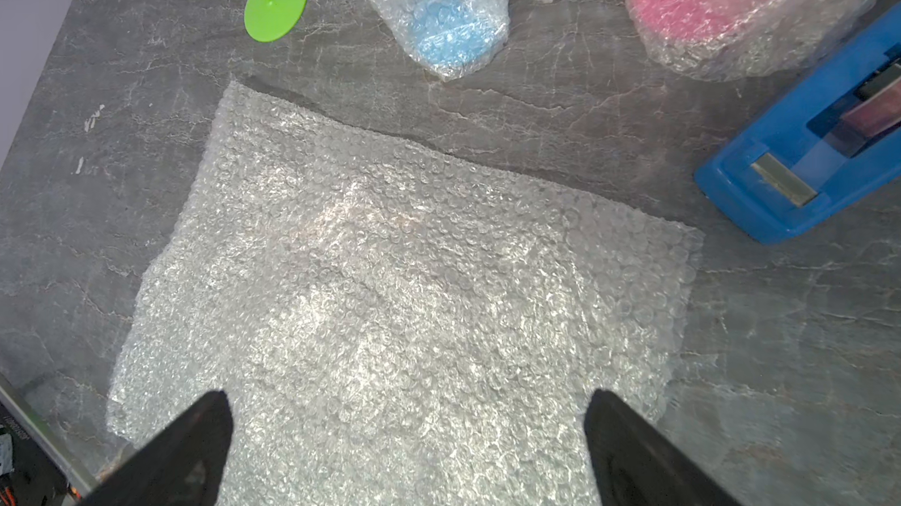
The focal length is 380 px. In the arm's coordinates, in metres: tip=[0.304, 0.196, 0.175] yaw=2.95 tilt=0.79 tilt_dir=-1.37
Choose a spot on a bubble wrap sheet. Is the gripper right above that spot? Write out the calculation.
Bubble wrap sheet: pixel (407, 299)
Where the gripper would land: (496, 350)
Offset right in the picture ≈ -0.060 m
Offset up in the picture ≈ 0.029 m
Picture right, in the arm's axes = (cos(yaw), sin(yaw)) = (cos(2.95), sin(2.95)) = (-0.982, 0.190)
Picture up, in the arm's axes = (-sin(yaw), cos(yaw)) = (-0.190, -0.982)
Move = offset right × picture right + offset up × picture up = -0.060 × (-0.982, 0.190) + 0.029 × (-0.190, -0.982) = (0.053, -0.040) m
Target = tip + move = (0.304, 0.196) + (0.053, -0.040) = (0.357, 0.156) m
Distance to move = √(0.053² + (-0.040)²) = 0.066 m
Lined up (within 0.02 m)? 0.066 ≥ 0.02, so no
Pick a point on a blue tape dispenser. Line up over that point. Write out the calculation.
Blue tape dispenser: pixel (777, 167)
Where the gripper would land: (496, 350)
Offset right in the picture ≈ 0.138 m
Offset up in the picture ≈ 0.085 m
Picture right, in the arm's axes = (cos(yaw), sin(yaw)) = (cos(2.95), sin(2.95)) = (-0.982, 0.190)
Picture up, in the arm's axes = (-sin(yaw), cos(yaw)) = (-0.190, -0.982)
Move = offset right × picture right + offset up × picture up = 0.138 × (-0.982, 0.190) + 0.085 × (-0.190, -0.982) = (-0.152, -0.057) m
Target = tip + move = (0.304, 0.196) + (-0.152, -0.057) = (0.152, 0.139) m
Distance to move = √((-0.152)² + (-0.057)²) = 0.162 m
Lined up before the move (within 0.02 m)? 0.162 ≥ 0.02, so no
